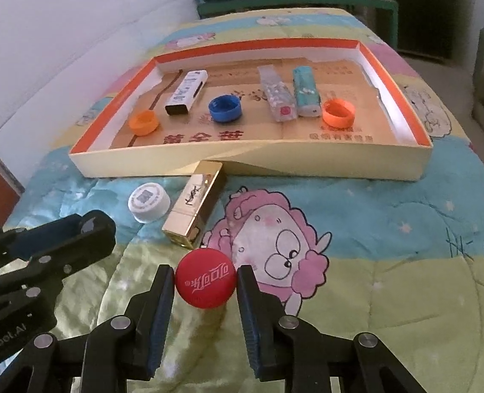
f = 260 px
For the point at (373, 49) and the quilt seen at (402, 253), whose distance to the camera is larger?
The point at (373, 49), it's more distant.

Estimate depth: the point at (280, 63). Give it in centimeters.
31 cm or so.

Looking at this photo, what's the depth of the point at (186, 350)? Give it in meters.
Maybe 0.12 m.

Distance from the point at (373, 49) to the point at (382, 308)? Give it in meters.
Around 0.40 m, point to point.

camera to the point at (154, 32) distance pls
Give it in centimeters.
It's about 54 cm away.

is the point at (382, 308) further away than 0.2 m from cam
No.

